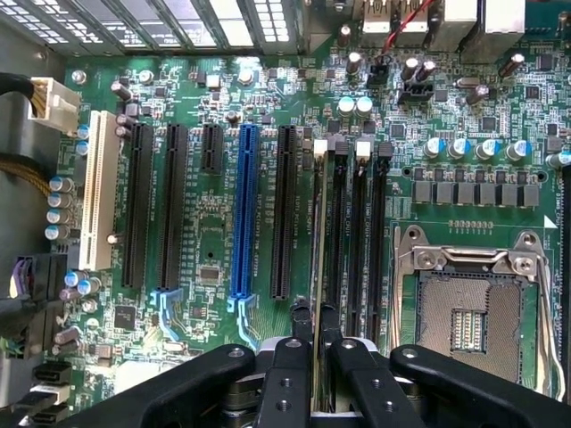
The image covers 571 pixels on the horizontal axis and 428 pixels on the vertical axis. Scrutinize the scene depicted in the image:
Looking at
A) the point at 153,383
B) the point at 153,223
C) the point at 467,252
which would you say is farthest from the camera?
the point at 153,223

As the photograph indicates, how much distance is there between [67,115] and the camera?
19.3 centimetres

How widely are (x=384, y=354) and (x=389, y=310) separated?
2.2 centimetres

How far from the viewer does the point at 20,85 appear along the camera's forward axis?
0.513 feet

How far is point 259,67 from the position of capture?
0.19m

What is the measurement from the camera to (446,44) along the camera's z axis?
6.93 inches

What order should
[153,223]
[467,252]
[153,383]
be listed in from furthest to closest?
[153,223] → [467,252] → [153,383]

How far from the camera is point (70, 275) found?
190mm

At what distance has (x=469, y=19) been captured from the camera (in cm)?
15.6

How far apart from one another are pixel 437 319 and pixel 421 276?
23 mm

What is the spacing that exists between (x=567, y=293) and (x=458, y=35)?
136 millimetres

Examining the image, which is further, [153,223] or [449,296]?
[153,223]

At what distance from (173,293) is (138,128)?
9.1 centimetres

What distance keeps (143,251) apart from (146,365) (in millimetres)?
62

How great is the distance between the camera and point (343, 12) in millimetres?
176

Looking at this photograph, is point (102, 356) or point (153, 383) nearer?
point (153, 383)

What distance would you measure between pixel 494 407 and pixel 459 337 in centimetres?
10.5

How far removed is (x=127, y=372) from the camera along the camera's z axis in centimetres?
18.5

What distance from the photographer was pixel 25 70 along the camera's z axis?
0.19m

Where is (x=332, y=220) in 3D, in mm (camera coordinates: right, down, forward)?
(25, 1, 183)

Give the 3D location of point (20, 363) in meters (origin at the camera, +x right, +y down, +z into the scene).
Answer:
(-0.145, 0.080, 0.190)

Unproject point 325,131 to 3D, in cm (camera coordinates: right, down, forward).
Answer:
(2.2, -4.6, 18.8)
